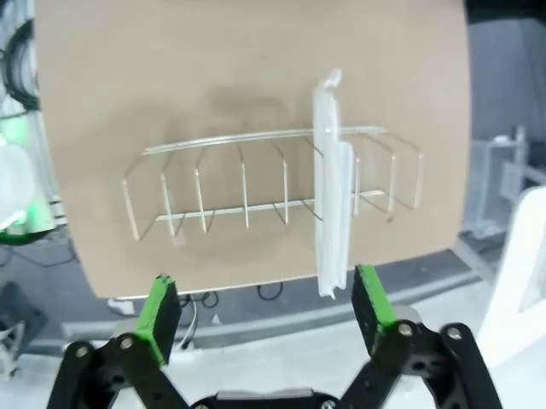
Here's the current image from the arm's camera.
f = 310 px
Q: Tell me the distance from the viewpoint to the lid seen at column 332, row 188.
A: 22.8 cm from the camera.
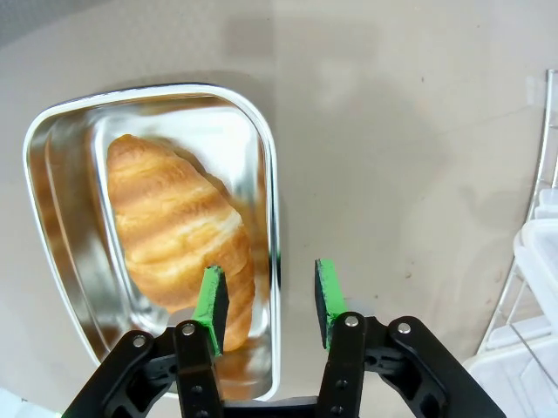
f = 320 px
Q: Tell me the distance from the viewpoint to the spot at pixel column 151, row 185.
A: 14.9 cm from the camera.
